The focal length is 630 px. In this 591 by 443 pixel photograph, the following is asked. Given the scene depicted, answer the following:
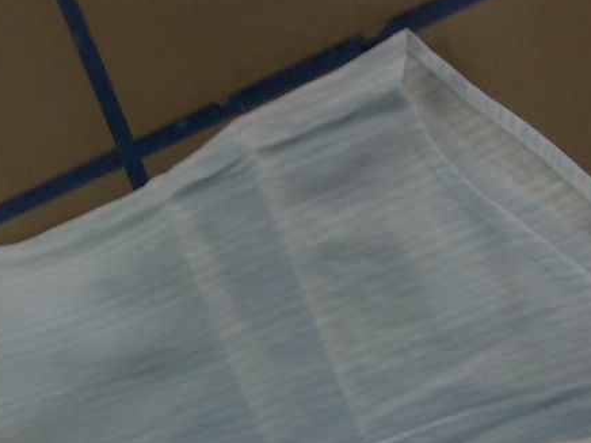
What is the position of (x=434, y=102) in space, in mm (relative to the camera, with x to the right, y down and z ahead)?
(59, -51, 273)

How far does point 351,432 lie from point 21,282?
0.594 feet

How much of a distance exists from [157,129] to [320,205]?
0.289ft

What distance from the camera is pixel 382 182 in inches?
10.89

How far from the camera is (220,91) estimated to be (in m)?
0.295

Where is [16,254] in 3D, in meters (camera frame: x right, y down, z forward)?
(-0.143, 0.017, 0.314)

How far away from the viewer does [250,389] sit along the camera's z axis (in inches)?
11.63

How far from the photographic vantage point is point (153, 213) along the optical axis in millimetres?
300

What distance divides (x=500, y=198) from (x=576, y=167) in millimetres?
33

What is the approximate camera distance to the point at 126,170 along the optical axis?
12.02 inches

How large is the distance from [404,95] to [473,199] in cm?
5.4

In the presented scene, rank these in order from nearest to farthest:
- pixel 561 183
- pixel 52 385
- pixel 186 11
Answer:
pixel 561 183, pixel 186 11, pixel 52 385

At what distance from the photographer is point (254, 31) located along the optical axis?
290 mm

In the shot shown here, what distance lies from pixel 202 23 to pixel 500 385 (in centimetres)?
21.1

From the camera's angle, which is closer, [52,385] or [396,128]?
[396,128]

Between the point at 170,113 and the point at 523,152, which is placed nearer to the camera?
the point at 523,152

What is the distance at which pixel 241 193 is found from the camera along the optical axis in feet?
0.949

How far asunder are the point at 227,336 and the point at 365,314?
67 mm

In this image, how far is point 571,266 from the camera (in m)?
0.263

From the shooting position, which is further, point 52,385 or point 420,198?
point 52,385

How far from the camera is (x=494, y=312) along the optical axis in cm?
26.9

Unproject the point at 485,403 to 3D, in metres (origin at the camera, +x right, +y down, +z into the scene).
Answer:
(0.083, 0.079, 0.276)

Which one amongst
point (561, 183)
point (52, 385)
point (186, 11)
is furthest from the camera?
point (52, 385)
